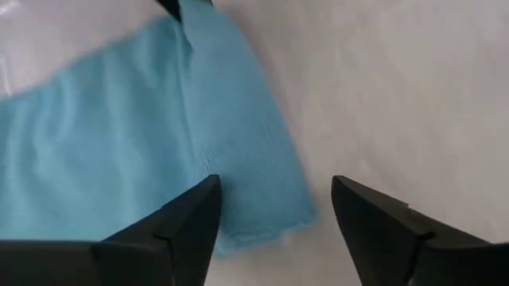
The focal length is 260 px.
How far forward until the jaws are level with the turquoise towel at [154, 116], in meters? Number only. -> 0.056
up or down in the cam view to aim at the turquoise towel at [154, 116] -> up
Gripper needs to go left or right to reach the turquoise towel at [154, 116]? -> left
